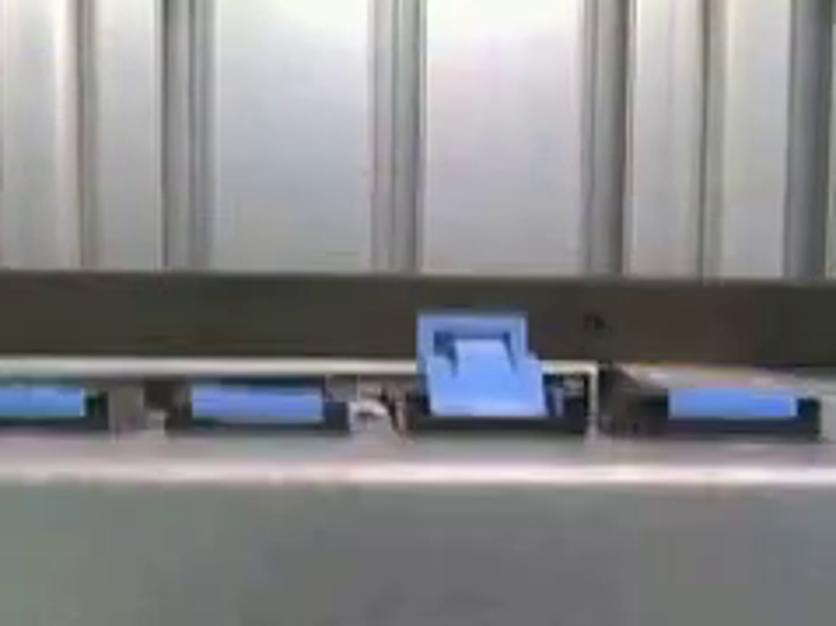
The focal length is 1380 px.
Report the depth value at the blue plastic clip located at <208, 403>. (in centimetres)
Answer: 11.7 cm
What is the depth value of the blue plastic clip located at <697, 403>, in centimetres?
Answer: 11.9 cm
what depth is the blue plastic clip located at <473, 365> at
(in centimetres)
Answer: 13.0 cm
